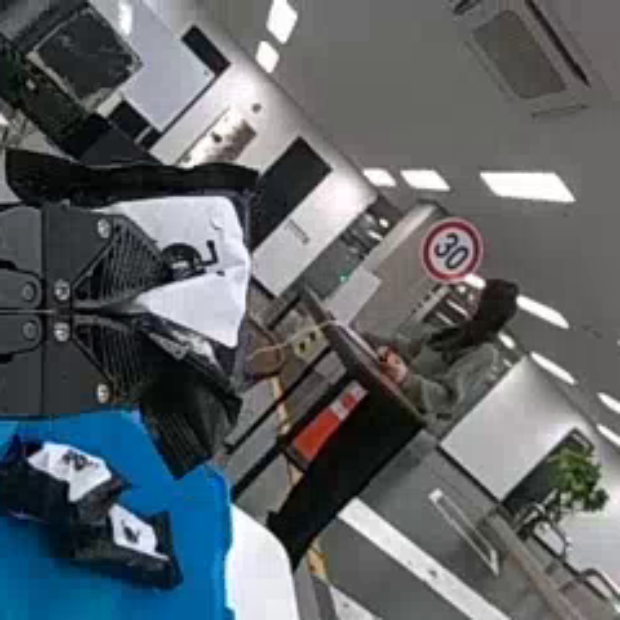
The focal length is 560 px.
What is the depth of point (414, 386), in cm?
228.4
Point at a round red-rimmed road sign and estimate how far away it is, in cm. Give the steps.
Pixel: (450, 244)
Endpoints: (452, 218), (452, 282)
Apparent size = 282 − 218 = 64 px
Physical size ≈ 47.3 cm
Distance from the camera = focal length × physical size / apparent size = 560 × 47.3 / 64 = 413.9 cm
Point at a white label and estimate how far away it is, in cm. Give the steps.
Pixel: (78, 468)
Endpoints: (46, 444), (91, 486)
Apparent size = √((91 − 46)² + (486 − 444)²) = 62 px
Physical size ≈ 5.2 cm
Distance from the camera = focal length × physical size / apparent size = 560 × 5.2 / 62 = 47.0 cm
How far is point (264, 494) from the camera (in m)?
3.039
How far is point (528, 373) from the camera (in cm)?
781.4
